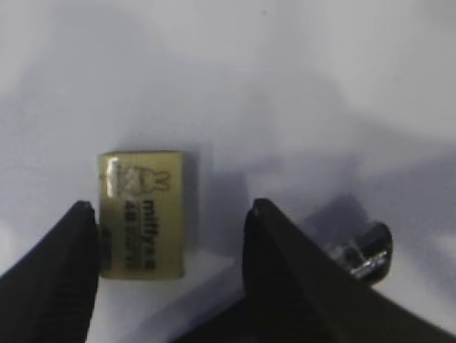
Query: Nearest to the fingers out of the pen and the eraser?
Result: eraser
